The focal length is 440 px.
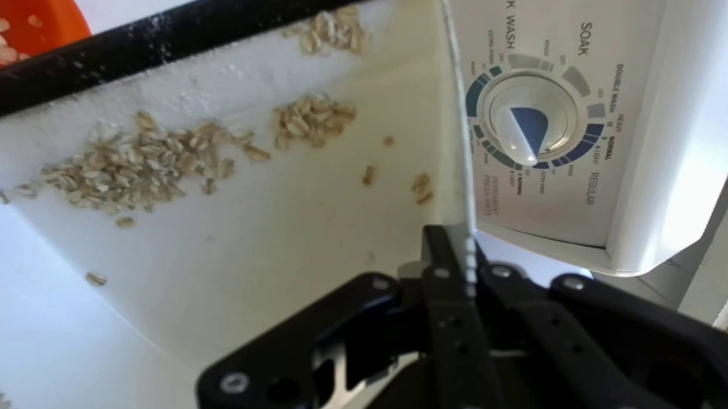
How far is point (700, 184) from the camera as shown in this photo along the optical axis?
0.29 metres

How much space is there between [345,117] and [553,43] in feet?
0.51

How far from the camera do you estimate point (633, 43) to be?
243 millimetres

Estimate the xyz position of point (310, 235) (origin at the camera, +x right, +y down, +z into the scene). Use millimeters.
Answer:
(-25, 15, 206)

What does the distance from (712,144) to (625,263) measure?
10.7 cm

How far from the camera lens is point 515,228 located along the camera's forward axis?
0.39 metres

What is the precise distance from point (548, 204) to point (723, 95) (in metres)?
0.13

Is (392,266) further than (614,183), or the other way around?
(614,183)

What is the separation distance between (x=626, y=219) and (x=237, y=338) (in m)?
0.28

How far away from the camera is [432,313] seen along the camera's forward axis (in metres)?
0.10

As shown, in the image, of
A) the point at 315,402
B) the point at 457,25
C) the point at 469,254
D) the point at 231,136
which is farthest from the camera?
the point at 457,25

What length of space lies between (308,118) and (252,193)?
0.04 metres

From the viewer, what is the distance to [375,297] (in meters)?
0.11

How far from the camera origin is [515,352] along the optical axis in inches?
3.83

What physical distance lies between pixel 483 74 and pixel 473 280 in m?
0.21

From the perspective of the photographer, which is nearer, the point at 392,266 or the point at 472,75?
the point at 392,266

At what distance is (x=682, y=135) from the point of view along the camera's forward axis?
0.26m

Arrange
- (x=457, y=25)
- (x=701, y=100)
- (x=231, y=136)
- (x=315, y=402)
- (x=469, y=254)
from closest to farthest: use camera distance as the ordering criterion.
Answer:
(x=315, y=402) < (x=469, y=254) < (x=231, y=136) < (x=701, y=100) < (x=457, y=25)

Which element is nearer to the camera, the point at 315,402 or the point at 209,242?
the point at 315,402

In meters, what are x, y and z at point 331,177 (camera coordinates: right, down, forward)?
(-0.015, -0.012, 0.199)

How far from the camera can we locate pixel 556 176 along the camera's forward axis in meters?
0.33

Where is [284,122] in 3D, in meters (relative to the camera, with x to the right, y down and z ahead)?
(-0.035, -0.036, 0.192)

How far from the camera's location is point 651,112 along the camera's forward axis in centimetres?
25.9
